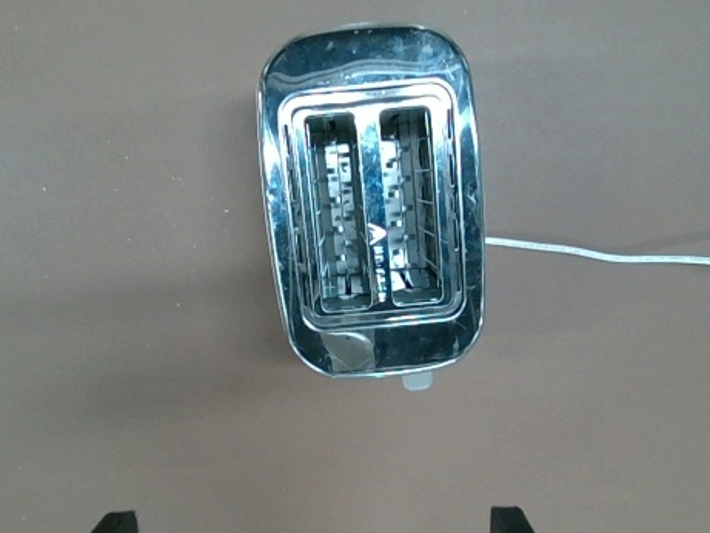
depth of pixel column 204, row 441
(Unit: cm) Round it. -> 63 centimetres
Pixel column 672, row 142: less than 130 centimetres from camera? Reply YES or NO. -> YES
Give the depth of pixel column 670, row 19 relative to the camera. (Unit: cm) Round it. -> 58 centimetres
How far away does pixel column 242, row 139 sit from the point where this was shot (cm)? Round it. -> 59 centimetres
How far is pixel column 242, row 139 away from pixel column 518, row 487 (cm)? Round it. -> 47 centimetres
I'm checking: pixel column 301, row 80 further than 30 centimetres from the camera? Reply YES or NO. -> YES
